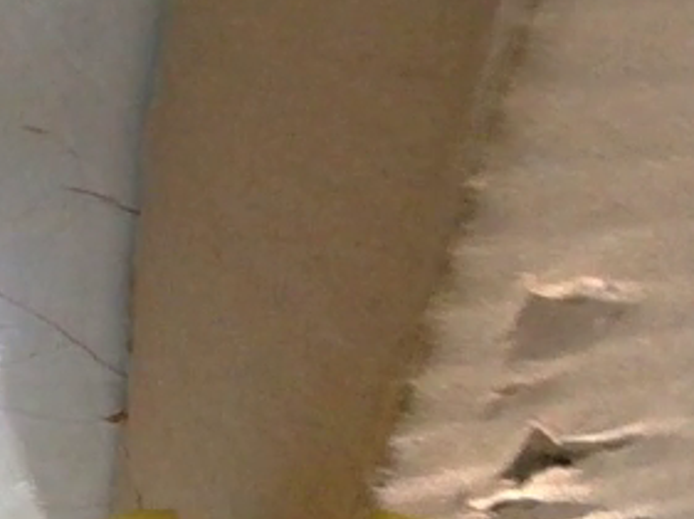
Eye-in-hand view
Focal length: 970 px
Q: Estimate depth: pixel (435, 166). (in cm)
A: 7.2 cm.
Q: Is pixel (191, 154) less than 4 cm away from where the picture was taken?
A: No.
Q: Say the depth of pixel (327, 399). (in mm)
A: 87 mm.
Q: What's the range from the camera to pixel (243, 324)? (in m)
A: 0.099 m.
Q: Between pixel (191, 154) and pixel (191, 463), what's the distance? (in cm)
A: 3.6 cm.
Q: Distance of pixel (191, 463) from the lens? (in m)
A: 0.114 m.
